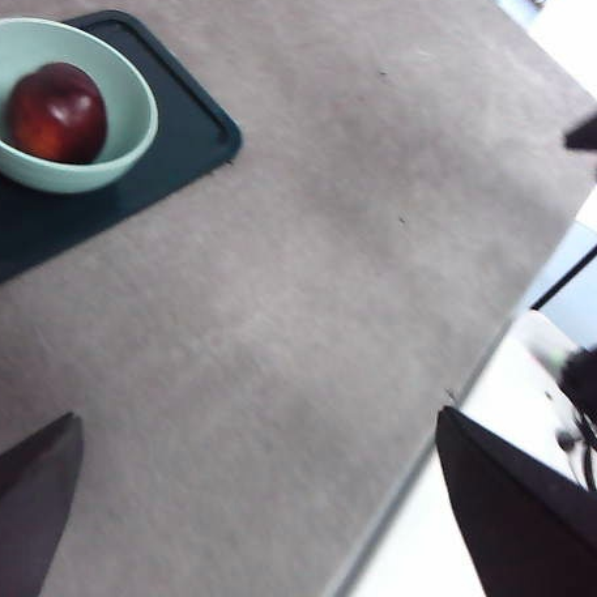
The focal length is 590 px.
Which horizontal direction should the red apple be moved so that it is in the centre of the image, not off to one side? Answer in JSON. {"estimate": "right"}
Moving forward 400 mm, would the gripper's fingertips stop short of the red apple? Answer in JSON. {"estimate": false}
